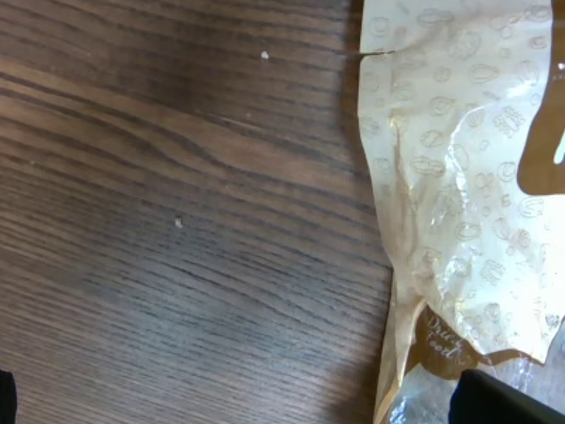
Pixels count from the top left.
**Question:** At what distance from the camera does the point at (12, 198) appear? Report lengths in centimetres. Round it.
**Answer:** That's 16 centimetres.

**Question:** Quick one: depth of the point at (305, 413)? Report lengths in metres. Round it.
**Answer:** It's 0.19 metres away.

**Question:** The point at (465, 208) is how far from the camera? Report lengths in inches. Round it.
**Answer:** Looks like 5 inches.

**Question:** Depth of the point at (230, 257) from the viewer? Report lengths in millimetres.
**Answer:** The depth is 164 millimetres.

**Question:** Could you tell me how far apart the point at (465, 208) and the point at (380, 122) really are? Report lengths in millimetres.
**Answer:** ~34 millimetres

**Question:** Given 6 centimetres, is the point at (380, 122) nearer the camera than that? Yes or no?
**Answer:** no

